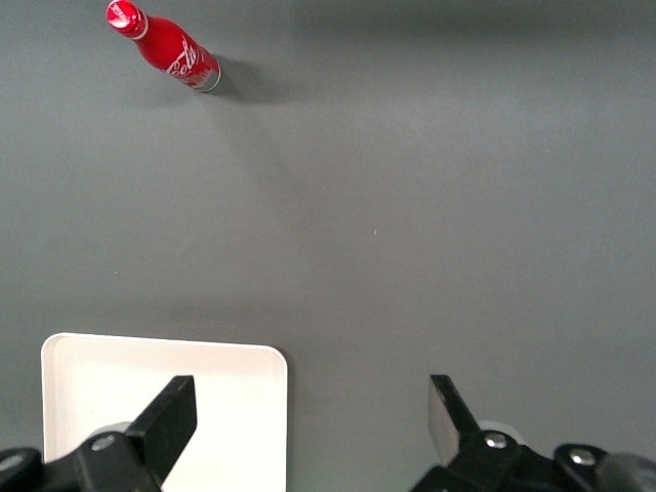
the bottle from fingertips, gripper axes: left: 16.3 cm, up: 22.6 cm, forward: 27.7 cm
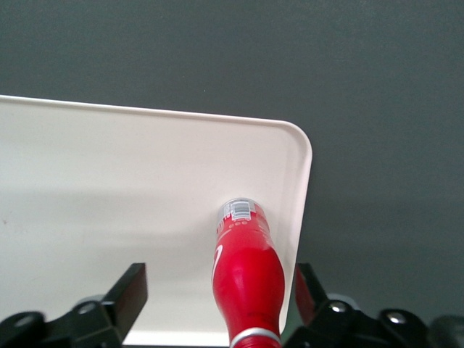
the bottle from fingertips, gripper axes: right: 1.7 cm, down: 0.8 cm, forward: 0.1 cm
